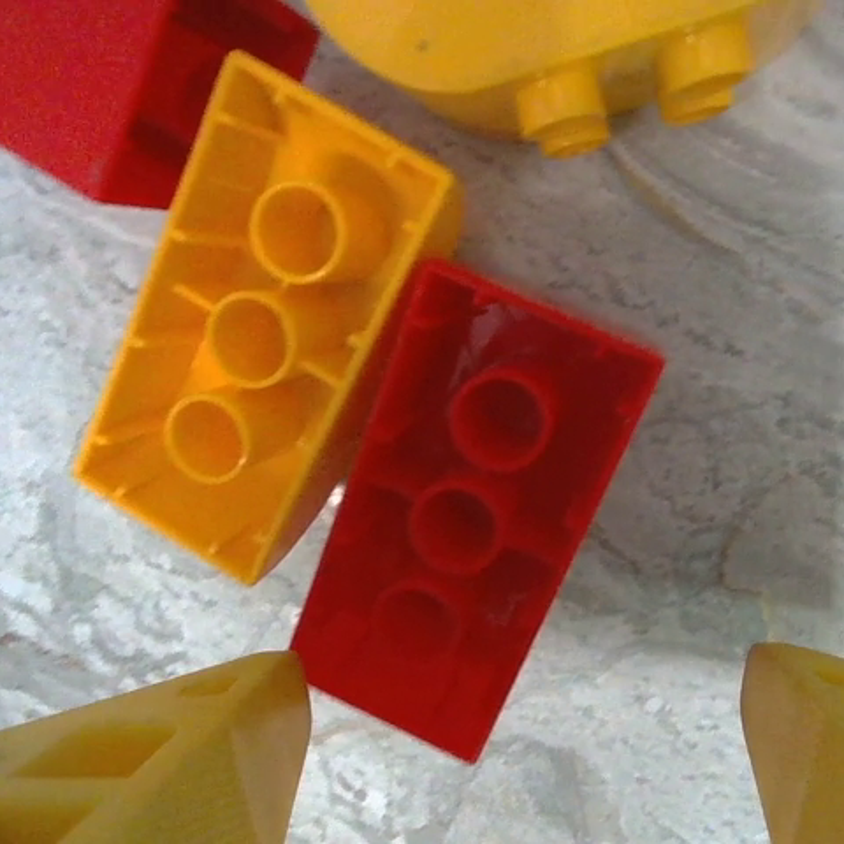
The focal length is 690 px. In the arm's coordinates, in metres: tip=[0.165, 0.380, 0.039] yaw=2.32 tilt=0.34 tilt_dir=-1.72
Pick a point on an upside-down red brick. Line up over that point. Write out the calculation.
Upside-down red brick: pixel (473, 500)
Going straight down, the gripper lands at: (532, 667)
Gap right in the picture: about -0.009 m
Gap up in the picture: about 0.023 m
Picture right, in the arm's axes = (cos(yaw), sin(yaw)) = (cos(2.32), sin(2.32)) = (-0.681, 0.732)
Picture up, in the arm's axes = (-sin(yaw), cos(yaw)) = (-0.732, -0.681)
Move = gap right * picture right + gap up * picture up = -0.009 * (-0.681, 0.732) + 0.023 * (-0.732, -0.681) = (-0.011, -0.022) m
Target = tip + move = (0.165, 0.380) + (-0.011, -0.022) = (0.154, 0.358) m
Length of the move = sqrt((-0.011)^2 + (-0.022)^2) = 0.025 m
Lined up to begin with (within 0.02 m)? 0.025 >= 0.02, so no
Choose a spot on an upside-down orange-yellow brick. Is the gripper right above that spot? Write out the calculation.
Upside-down orange-yellow brick: pixel (262, 319)
Going straight down, the gripper lands at: (532, 667)
Gap right in the picture: about -0.036 m
Gap up in the picture: about 0.049 m
Picture right, in the arm's axes = (cos(yaw), sin(yaw)) = (cos(2.32), sin(2.32)) = (-0.681, 0.732)
Picture up, in the arm's axes = (-sin(yaw), cos(yaw)) = (-0.732, -0.681)
Move = gap right * picture right + gap up * picture up = -0.036 * (-0.681, 0.732) + 0.049 * (-0.732, -0.681) = (-0.011, -0.060) m
Target = tip + move = (0.165, 0.380) + (-0.011, -0.060) = (0.154, 0.320) m
Length of the move = sqrt((-0.011)^2 + (-0.060)^2) = 0.061 m
Lined up (within 0.02 m)? 0.061 >= 0.02, so no
